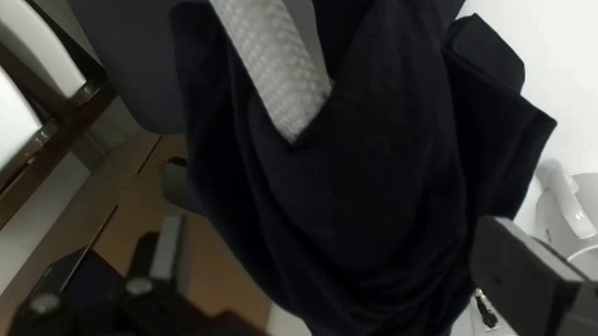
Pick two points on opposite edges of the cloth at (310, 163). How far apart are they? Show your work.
Physical span ≈ 13.4 cm
Edge pixels: (205, 213), (476, 85)
Span in the image = sqrt((476 - 205)^2 + (213 - 85)^2) = 300 px
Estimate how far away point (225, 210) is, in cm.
24.0
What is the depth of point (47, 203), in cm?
146.6
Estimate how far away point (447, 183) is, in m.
0.185
